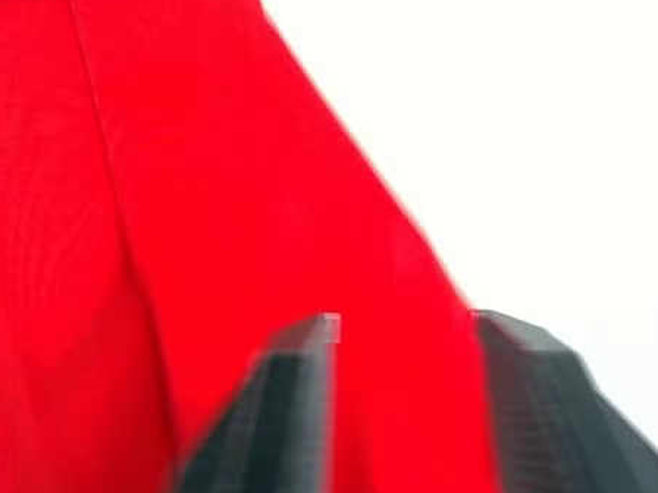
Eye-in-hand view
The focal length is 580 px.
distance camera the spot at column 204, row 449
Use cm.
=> 6.7 centimetres
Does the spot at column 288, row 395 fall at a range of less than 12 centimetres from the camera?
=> yes
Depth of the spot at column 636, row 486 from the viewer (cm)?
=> 5.8 centimetres
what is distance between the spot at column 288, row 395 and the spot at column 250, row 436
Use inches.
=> 0.3 inches
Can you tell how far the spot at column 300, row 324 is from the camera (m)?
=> 0.091 metres
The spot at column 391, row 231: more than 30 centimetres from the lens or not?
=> no
